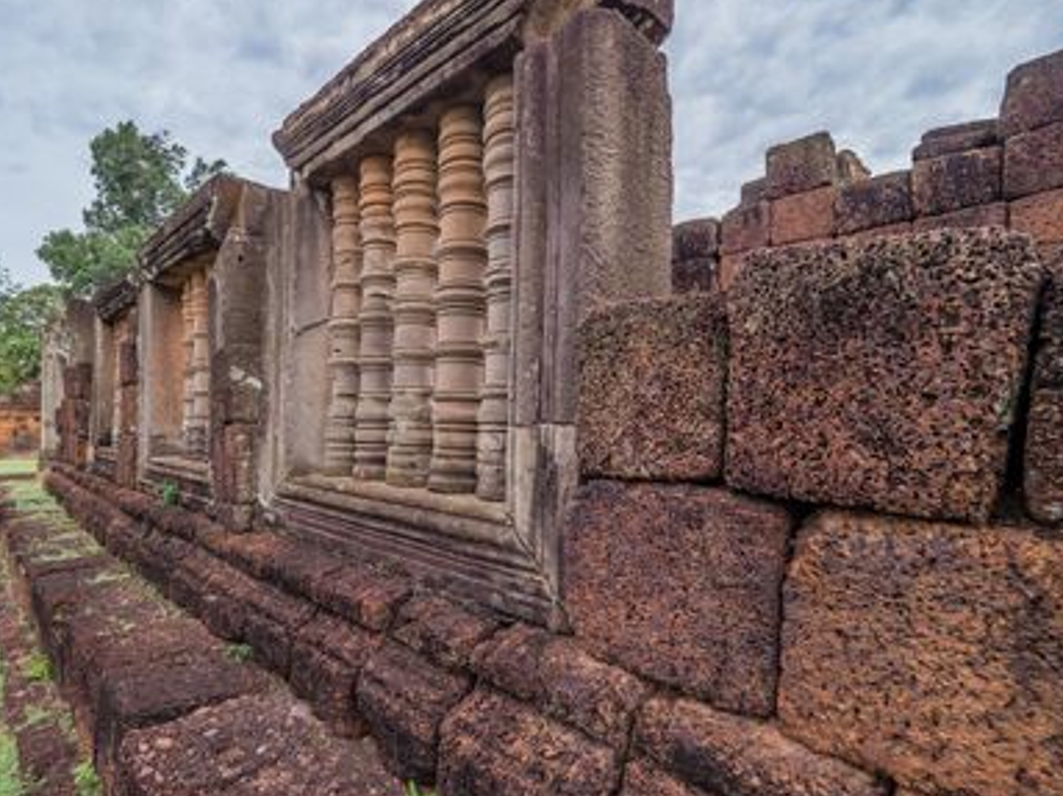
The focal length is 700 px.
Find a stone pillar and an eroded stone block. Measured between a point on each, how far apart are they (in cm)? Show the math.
Stone pillar: at (495, 281), depth: about 159.6 cm
Eroded stone block: at (881, 370), depth: about 96.1 cm
Offset across the image: about 55.4 cm
Depth offset = 159.6 - 96.1 = 63.5 cm
Straight-line distance = sqrt(offset across the image^2 + depth offset^2) = sqrt(55.4^2 + 63.5^2) = 84.3 cm
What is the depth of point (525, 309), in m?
1.45
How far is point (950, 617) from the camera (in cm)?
90.7
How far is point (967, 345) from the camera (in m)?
0.89
